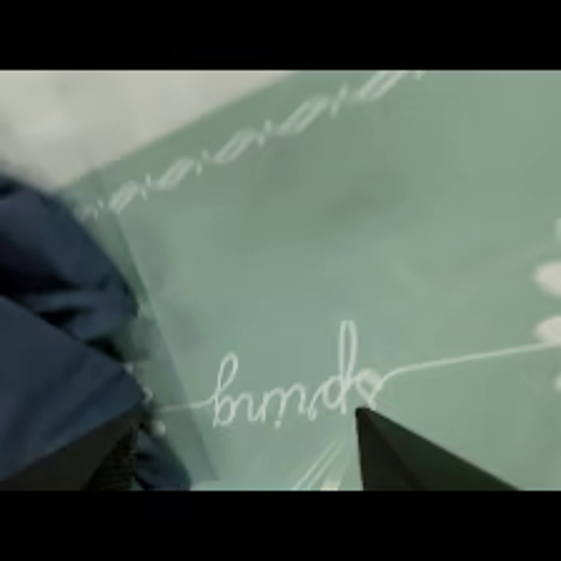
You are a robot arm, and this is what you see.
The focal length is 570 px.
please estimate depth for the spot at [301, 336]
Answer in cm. 27.6 cm.
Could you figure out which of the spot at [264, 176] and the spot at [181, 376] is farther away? The spot at [181, 376].
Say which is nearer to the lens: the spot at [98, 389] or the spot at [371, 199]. The spot at [371, 199].
